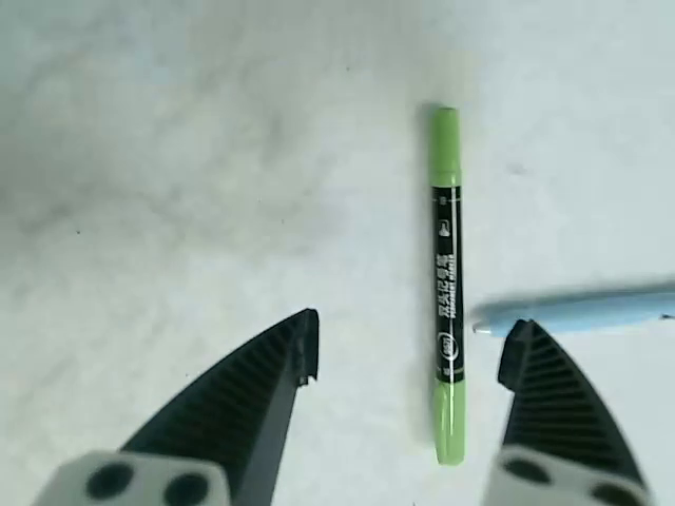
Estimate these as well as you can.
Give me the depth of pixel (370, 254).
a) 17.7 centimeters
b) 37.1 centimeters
a) 17.7 centimeters
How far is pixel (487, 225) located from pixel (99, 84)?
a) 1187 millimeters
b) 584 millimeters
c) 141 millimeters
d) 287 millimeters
c) 141 millimeters
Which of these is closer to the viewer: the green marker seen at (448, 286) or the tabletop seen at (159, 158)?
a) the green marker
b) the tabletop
b) the tabletop
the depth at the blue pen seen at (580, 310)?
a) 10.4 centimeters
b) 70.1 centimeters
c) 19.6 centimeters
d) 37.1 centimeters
c) 19.6 centimeters
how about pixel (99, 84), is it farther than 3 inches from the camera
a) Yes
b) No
a) Yes
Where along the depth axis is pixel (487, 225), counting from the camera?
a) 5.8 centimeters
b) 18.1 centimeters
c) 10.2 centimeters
b) 18.1 centimeters
